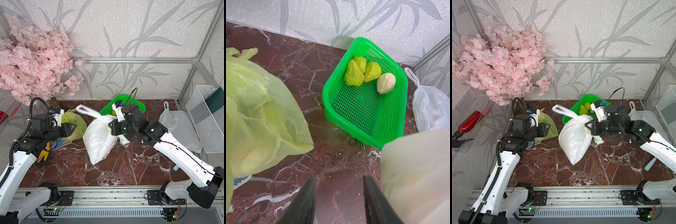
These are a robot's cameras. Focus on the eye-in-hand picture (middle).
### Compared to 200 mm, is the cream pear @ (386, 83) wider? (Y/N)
N.

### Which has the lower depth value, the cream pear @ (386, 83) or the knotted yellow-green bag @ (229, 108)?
The knotted yellow-green bag.

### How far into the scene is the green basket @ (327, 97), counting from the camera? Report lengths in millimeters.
316 mm.

